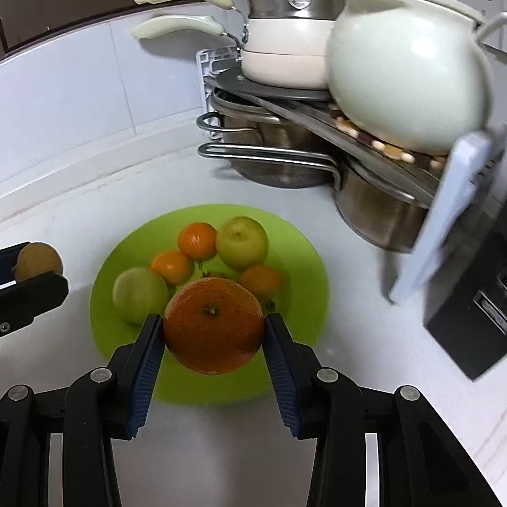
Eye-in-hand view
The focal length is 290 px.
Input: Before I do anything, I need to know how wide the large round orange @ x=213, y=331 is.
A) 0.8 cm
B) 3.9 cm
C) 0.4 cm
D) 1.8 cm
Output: B)
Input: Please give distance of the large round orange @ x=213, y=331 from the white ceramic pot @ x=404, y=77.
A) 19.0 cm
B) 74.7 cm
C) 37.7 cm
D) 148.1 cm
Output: A)
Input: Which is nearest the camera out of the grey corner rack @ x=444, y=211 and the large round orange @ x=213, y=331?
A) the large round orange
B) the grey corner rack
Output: A)
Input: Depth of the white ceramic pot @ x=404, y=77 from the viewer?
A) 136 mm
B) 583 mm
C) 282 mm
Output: A)
